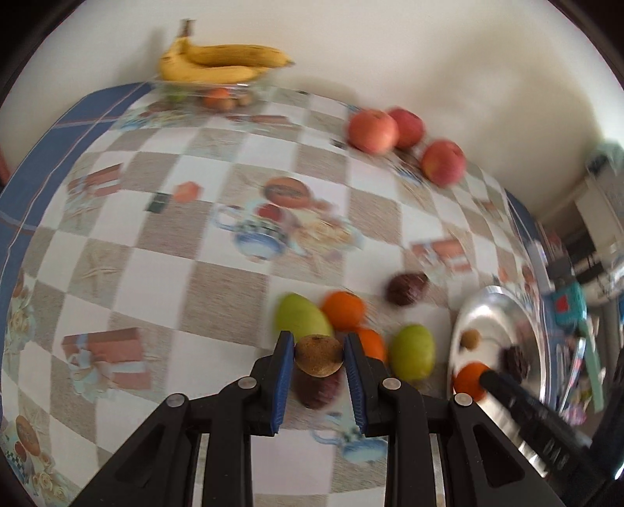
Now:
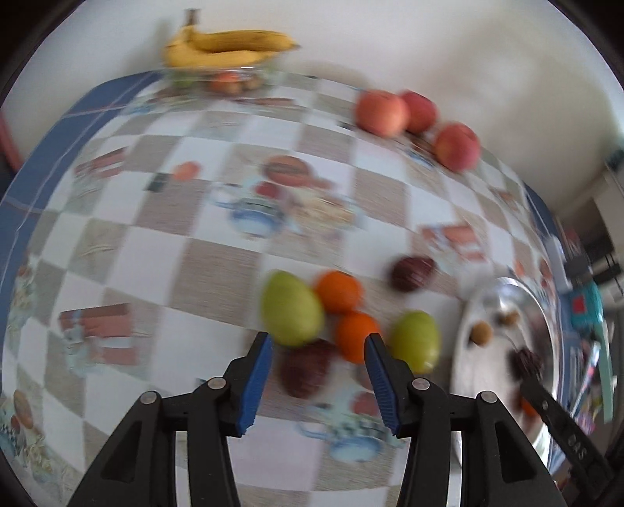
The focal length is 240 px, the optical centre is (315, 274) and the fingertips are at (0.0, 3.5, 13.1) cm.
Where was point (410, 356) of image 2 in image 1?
[408, 365]
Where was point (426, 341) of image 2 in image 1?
[422, 350]
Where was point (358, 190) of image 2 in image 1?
[354, 211]
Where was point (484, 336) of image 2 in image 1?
[474, 341]
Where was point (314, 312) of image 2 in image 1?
[324, 330]
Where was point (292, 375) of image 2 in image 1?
[306, 389]
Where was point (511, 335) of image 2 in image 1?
[498, 338]
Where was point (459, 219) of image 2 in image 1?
[447, 233]
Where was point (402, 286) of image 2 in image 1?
[399, 300]
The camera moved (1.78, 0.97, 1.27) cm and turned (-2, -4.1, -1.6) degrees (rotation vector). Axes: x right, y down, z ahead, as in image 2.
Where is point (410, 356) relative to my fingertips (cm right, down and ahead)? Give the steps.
Same point in image 1: (408, 365)
Lens distortion: too large to triangulate
Depth by eye ≈ 15.6 cm
Right of the camera ≈ 6.8 cm
Down from the camera ≈ 5.9 cm
From the fingertips = (right, down, depth) - fingertips = (6.8, 5.9, 15.6) - (0.0, 3.5, 13.1) = (6.8, 2.4, 2.5) cm
Between the fingers? no
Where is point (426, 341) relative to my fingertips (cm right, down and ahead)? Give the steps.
Same point in image 1: (422, 350)
Lens distortion: too large to triangulate
Depth by eye ≈ 15.6 cm
Right of the camera ≈ 8.0 cm
Down from the camera ≈ 4.9 cm
From the fingertips = (right, down, depth) - fingertips = (8.0, 4.9, 15.6) - (0.0, 3.5, 13.1) = (8.0, 1.4, 2.5) cm
Between the fingers? no
